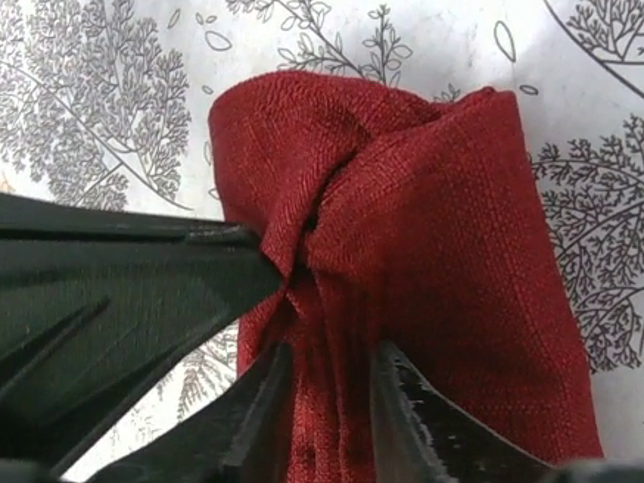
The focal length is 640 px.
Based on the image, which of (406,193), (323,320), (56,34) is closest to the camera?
(406,193)

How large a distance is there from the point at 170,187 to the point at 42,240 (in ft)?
0.284

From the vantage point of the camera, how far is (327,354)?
0.457 feet

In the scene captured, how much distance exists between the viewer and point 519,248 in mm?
116

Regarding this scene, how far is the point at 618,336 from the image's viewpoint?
122 millimetres

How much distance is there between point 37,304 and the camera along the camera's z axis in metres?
0.121

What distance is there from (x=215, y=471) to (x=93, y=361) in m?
0.071

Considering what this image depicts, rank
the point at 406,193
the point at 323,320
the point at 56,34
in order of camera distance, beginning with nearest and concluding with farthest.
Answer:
1. the point at 406,193
2. the point at 323,320
3. the point at 56,34

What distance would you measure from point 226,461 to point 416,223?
59 millimetres

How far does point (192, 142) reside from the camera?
19.7 centimetres

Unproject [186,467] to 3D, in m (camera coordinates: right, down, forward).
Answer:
(-0.016, 0.027, 0.075)

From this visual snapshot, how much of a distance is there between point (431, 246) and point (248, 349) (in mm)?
57

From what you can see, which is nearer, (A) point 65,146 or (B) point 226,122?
(B) point 226,122

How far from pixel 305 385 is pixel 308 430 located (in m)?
0.012

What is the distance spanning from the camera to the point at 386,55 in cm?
14.9

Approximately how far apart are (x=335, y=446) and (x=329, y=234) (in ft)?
0.174

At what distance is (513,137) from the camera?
117mm

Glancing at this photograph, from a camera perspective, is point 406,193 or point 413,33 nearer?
point 406,193

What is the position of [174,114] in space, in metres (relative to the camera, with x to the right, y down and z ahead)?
(-0.046, -0.039, 0.201)

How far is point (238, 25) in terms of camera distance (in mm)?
178

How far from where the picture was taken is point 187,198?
202mm

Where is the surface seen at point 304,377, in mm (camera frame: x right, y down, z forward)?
(-4, 31, 144)

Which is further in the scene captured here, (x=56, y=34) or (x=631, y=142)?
(x=56, y=34)
